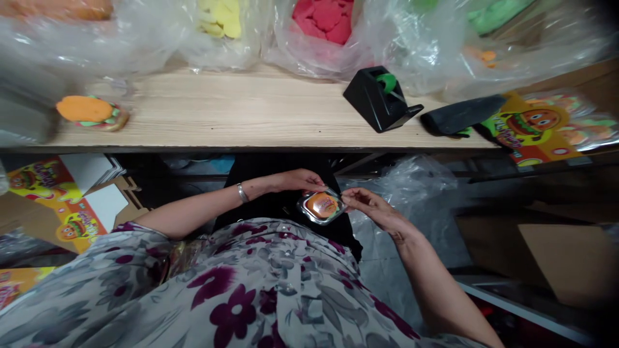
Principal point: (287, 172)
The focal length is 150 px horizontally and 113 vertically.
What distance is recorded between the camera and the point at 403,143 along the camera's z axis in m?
0.311

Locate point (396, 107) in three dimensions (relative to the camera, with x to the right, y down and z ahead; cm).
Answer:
(19.7, -15.7, 27.2)

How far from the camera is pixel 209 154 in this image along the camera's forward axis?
93.1 cm

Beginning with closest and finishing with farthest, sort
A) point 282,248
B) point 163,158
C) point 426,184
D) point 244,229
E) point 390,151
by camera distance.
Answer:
1. point 282,248
2. point 244,229
3. point 390,151
4. point 163,158
5. point 426,184

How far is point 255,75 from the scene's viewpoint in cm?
33.8

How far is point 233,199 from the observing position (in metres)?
0.266

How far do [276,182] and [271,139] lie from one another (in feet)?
0.358

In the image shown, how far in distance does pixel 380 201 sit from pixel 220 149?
33.2 centimetres

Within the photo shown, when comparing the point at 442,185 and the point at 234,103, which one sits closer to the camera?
the point at 234,103

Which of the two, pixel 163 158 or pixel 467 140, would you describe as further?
pixel 163 158

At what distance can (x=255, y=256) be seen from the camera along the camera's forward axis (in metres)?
0.210

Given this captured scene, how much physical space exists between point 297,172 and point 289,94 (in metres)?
0.231

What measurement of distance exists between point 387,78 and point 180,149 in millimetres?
403

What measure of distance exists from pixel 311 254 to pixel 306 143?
0.819 feet

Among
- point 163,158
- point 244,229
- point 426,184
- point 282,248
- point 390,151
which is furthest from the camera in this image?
point 426,184

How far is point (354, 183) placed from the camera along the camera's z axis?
82.2cm

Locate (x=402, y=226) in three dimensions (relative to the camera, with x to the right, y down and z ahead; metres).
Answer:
(0.198, 0.124, 0.259)

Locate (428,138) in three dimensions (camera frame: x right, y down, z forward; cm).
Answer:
(30.2, -10.0, 32.3)

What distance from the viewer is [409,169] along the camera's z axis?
815 millimetres

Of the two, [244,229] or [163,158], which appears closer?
[244,229]

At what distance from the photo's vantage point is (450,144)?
32.2 centimetres

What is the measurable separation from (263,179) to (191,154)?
0.782 meters

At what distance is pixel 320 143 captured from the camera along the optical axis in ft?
0.955
